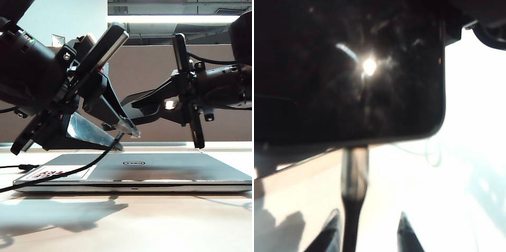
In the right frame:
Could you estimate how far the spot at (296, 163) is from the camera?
15.9 centimeters

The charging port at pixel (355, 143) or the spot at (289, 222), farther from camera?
The spot at (289, 222)

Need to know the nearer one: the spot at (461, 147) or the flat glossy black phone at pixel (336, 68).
The flat glossy black phone at pixel (336, 68)

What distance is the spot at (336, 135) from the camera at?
7.9 centimeters

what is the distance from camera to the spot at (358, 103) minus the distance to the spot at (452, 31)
-4.3 centimeters

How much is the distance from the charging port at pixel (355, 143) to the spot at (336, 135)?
0.7 centimeters

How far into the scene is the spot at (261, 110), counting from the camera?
7.0 centimeters

